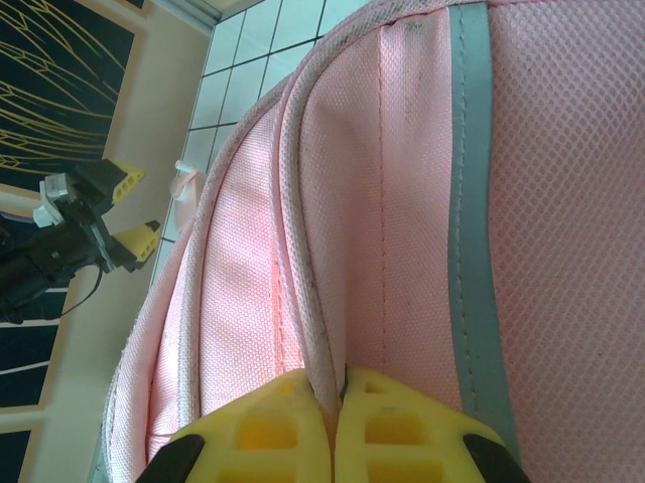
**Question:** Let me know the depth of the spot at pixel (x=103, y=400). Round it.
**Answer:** ~29 inches

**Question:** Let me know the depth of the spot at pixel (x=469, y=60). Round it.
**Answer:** ~4 inches

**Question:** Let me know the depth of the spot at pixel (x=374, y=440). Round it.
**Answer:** ~3 inches

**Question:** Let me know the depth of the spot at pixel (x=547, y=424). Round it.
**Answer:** ~4 inches

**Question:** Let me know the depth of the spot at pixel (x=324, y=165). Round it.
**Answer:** ~4 inches

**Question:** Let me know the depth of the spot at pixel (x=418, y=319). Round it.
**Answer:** ~4 inches

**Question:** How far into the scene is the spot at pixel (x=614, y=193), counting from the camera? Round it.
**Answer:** ~4 inches

